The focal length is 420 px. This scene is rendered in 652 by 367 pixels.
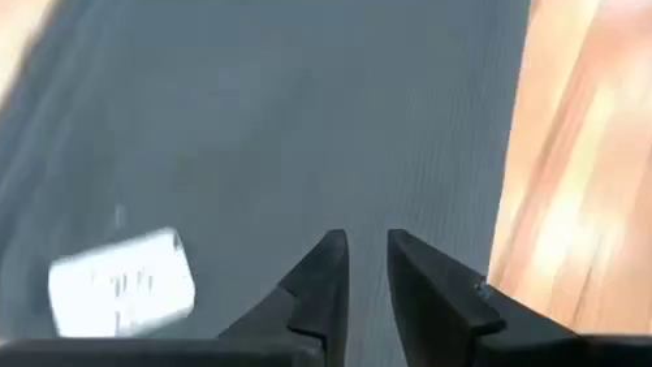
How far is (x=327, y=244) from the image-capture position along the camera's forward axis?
0.311 ft

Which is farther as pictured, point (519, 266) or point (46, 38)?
point (519, 266)

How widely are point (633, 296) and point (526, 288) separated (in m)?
0.101

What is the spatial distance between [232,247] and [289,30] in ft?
0.393

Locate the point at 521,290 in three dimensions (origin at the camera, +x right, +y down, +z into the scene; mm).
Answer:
(123, 68, 264)

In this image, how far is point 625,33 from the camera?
1.108 ft

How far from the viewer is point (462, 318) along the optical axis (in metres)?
0.062

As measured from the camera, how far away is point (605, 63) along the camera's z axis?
0.323 meters

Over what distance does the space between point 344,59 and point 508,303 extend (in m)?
0.194

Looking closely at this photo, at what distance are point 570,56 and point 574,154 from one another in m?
0.075

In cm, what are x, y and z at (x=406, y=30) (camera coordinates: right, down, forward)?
(4.9, -9.4, 25.7)

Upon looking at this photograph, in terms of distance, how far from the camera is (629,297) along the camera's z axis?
29.9 centimetres

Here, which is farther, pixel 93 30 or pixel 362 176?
pixel 362 176

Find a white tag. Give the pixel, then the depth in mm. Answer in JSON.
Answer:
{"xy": [120, 284], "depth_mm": 184}

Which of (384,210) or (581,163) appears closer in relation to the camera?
(384,210)

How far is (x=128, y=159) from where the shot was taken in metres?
0.192

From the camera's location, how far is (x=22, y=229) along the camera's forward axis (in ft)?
0.570

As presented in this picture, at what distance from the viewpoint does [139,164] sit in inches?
7.60
